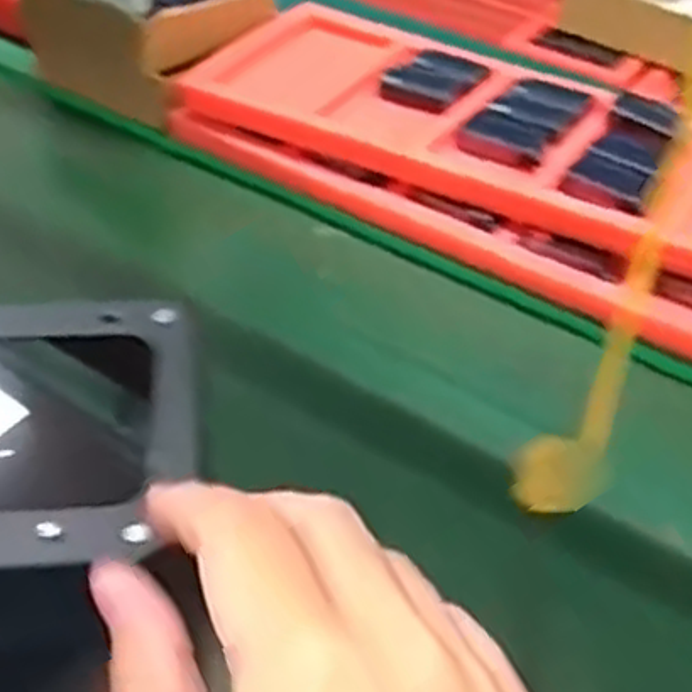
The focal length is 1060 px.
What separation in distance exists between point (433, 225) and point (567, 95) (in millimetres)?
221

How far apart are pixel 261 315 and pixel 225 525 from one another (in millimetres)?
679

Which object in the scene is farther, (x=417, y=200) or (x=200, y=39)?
(x=200, y=39)

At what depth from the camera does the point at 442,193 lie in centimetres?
86.0

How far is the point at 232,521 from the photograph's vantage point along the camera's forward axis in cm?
24.0

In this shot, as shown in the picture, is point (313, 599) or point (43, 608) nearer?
point (313, 599)

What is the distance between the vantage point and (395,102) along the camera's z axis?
952 millimetres

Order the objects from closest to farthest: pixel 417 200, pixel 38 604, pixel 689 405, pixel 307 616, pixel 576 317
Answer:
pixel 307 616 < pixel 38 604 < pixel 689 405 < pixel 576 317 < pixel 417 200

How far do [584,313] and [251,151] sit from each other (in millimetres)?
322

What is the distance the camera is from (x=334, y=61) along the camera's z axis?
1052 millimetres

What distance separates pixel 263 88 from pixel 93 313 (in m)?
0.676

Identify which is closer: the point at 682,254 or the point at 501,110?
the point at 682,254

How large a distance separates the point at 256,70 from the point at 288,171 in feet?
0.435

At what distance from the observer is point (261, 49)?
100.8cm

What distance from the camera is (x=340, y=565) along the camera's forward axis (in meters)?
0.223

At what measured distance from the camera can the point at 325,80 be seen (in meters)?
1.040

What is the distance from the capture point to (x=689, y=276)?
2.583 feet

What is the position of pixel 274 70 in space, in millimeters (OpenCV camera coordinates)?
(-67, -258, 1002)

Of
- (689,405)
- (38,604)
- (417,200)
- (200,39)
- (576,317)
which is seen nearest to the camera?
(38,604)

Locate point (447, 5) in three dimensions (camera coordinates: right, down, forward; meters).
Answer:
(0.211, -0.707, 2.235)

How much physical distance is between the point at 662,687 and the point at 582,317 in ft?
1.043

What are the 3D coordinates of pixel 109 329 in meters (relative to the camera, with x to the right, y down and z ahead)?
(-0.078, -0.005, 0.347)

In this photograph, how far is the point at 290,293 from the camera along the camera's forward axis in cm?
90.5
